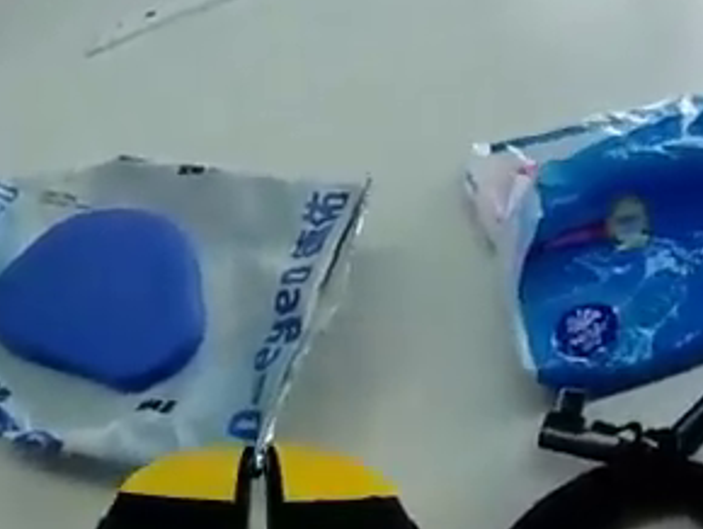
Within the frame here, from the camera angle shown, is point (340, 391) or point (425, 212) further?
point (425, 212)

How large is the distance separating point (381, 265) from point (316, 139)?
8.1cm

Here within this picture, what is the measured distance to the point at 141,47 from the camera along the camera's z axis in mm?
349

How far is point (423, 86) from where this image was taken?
244 millimetres

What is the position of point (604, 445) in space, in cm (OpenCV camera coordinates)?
(7.2, 5.0, 12.3)

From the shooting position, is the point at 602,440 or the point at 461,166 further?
the point at 461,166

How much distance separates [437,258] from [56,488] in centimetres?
16.6

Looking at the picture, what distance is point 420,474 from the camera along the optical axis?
0.143m

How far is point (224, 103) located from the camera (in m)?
0.273

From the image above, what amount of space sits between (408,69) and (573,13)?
112mm

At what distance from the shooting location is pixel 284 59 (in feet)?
0.940

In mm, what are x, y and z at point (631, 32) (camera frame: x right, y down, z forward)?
(164, -122, 236)

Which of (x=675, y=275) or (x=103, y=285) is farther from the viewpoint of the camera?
(x=103, y=285)

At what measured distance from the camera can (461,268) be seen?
0.595 feet

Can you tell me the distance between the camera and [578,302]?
0.151 metres

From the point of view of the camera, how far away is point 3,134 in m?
0.331

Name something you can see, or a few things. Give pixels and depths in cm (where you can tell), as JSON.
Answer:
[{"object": "blue pouch", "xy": [653, 268], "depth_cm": 15.2}, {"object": "clear packet", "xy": [144, 299]}]

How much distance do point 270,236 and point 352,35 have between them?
0.571 feet
